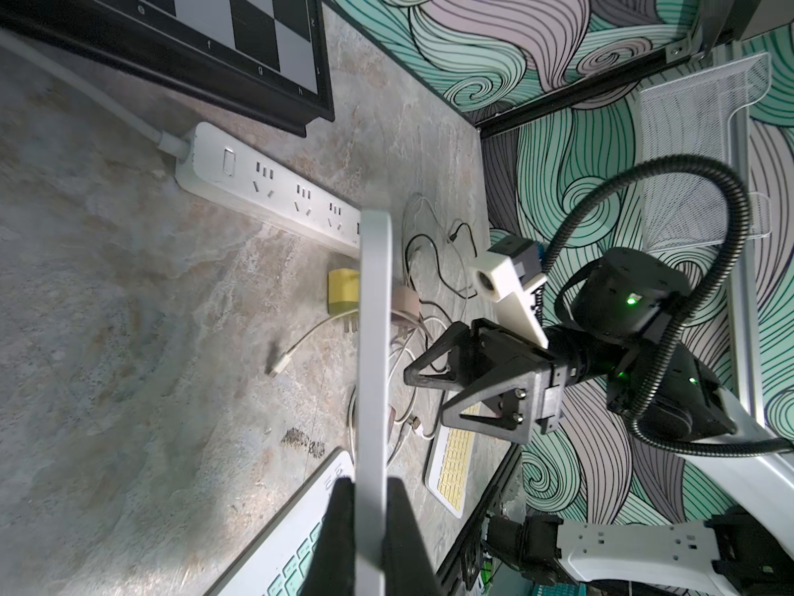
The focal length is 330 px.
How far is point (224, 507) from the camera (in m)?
0.252
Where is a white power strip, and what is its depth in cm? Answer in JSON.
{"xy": [223, 172], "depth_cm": 24.4}
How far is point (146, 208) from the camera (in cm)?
22.5
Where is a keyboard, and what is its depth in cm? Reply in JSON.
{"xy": [269, 569], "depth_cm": 27.3}
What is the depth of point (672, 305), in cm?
26.7
